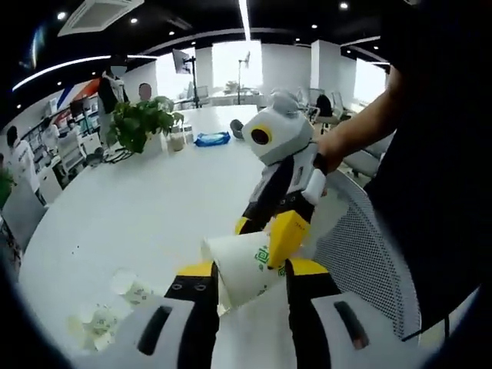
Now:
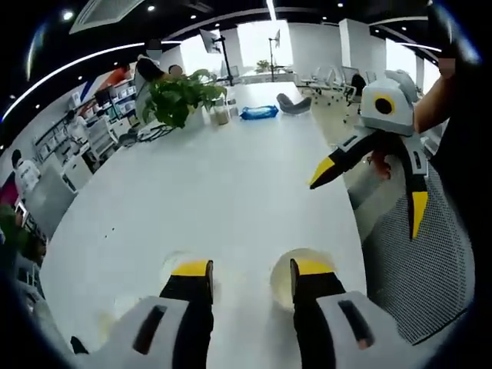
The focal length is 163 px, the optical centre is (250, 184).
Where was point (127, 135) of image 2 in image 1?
[94, 155]
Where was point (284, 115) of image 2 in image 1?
[237, 141]
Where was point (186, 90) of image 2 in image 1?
[144, 118]
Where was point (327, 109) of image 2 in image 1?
hidden
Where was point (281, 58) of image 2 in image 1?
[249, 80]
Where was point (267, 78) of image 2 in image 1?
[234, 99]
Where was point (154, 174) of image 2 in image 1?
[114, 198]
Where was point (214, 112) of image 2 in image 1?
[170, 139]
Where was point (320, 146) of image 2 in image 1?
hidden
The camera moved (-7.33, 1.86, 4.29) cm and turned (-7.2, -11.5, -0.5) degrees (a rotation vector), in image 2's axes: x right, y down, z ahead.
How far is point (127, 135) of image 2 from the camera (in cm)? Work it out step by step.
Match in image 1: (94, 155)
Lens distortion: too large to triangulate
Depth by eye ≈ 74.5 cm
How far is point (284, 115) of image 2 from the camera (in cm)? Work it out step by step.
Match in image 1: (237, 141)
Lens distortion: too large to triangulate
Depth by eye ≈ 71.0 cm
